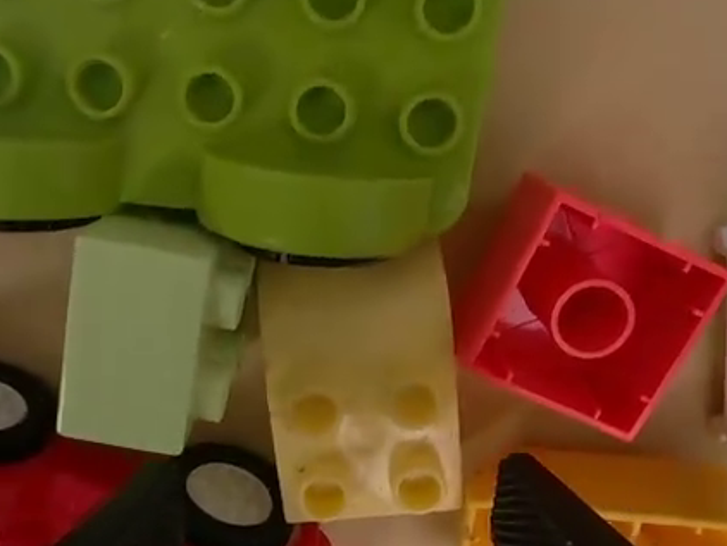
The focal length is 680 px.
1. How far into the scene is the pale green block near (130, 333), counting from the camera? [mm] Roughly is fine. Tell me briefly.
About 105 millimetres.
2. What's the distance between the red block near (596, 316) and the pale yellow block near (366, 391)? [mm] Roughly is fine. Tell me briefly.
Just about 42 millimetres.
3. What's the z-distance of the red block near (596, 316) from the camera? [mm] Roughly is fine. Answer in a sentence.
I'd say 118 millimetres.
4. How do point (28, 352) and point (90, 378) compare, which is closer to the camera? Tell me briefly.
Closer: point (90, 378)
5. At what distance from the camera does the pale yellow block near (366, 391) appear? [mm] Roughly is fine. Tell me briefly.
Estimated at 119 millimetres.
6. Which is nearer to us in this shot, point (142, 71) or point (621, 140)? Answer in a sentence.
Point (142, 71) is nearer the lens.
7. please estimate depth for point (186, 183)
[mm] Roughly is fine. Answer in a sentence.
The camera is 108 millimetres from point (186, 183).
